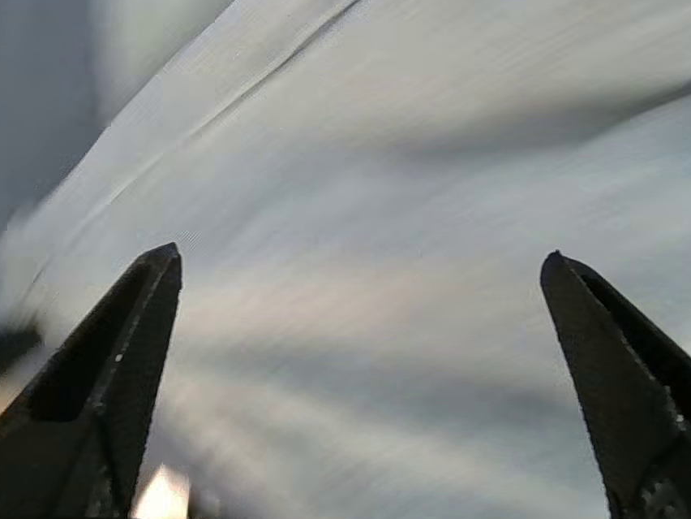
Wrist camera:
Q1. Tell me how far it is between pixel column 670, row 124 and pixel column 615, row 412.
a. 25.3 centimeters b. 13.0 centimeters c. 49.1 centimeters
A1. b. 13.0 centimeters

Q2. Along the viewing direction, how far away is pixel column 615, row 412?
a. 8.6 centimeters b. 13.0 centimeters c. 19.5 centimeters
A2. a. 8.6 centimeters

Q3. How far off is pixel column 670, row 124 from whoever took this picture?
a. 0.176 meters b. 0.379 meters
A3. a. 0.176 meters

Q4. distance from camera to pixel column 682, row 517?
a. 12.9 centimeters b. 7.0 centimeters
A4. b. 7.0 centimeters

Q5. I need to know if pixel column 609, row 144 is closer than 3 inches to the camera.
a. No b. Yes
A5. a. No

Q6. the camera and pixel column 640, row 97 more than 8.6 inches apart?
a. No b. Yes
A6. a. No

